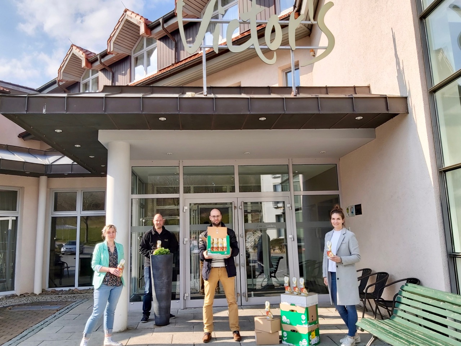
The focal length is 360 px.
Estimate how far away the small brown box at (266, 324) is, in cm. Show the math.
Opposite edges: (254, 322), (280, 326)
True span: about 34.7 cm
Span in pixels = sqrt((280 - 254)^2 + (326 - 322)^2) = 26 px
Depth = focal length * true span / span in pixels = 360 * 34.7 / 26 = 480.5 cm
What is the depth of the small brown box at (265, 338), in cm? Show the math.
Opposite edges: (255, 337), (279, 337)
True span: about 31.7 cm
Span in pixels = 279 - 255 = 24 px
Depth = focal length * true span / span in pixels = 360 * 31.7 / 24 = 475.5 cm
